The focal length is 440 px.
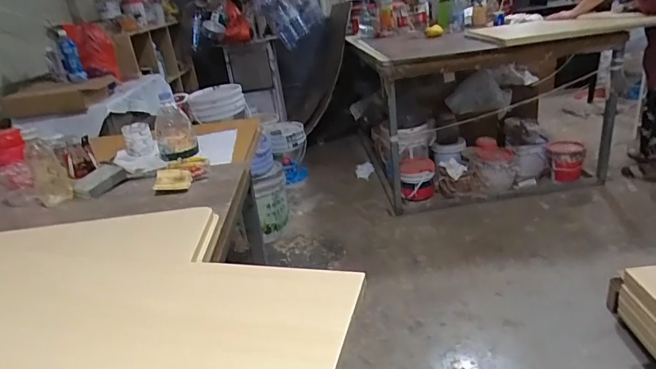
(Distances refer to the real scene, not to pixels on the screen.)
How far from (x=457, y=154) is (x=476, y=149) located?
217 millimetres

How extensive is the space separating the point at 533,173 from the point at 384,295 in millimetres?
1274

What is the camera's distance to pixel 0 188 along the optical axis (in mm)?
992

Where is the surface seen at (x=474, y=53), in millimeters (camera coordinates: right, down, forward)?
(661, -589, 1994)

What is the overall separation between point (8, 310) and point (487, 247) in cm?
185.6

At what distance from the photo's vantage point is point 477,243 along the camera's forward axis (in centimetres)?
207.1

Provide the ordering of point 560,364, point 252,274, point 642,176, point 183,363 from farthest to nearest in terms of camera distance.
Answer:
1. point 642,176
2. point 560,364
3. point 252,274
4. point 183,363

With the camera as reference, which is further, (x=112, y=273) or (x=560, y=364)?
(x=560, y=364)

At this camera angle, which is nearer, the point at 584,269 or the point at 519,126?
the point at 584,269

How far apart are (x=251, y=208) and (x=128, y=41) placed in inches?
57.83

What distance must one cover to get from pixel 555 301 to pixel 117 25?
7.490ft

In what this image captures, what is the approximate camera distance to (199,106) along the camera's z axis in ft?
7.07

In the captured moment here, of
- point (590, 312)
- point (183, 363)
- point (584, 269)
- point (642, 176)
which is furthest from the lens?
point (642, 176)

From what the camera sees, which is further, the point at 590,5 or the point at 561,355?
the point at 590,5

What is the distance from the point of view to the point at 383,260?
199.9 centimetres

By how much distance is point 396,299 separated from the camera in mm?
1821

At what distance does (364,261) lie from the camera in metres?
1.98

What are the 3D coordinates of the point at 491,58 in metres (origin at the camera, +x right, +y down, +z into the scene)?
(0.753, -0.581, 2.040)

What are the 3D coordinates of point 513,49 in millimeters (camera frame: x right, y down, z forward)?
(854, -620, 2035)

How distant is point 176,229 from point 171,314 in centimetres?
21.7

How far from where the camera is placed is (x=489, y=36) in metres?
2.12

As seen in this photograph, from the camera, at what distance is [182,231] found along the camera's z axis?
690 millimetres

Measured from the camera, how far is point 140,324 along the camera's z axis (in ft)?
1.62
